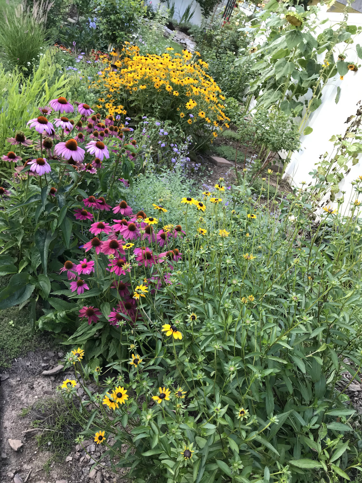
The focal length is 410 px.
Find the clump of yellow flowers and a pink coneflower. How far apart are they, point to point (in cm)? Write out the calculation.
Clump of yellow flowers: at (163, 89), depth ≈ 267.1 cm
Pink coneflower: at (70, 151), depth ≈ 131.6 cm
Gap across the image ≈ 73.3 cm
Depth gap = 267.1 − 131.6 = 135.5 cm
Distance = √(gap across the image² + depth gap²) = √(73.3² + 135.5²) = 154.1 cm
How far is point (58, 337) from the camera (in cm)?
143.2
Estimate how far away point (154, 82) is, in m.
2.615
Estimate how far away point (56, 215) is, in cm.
137.1
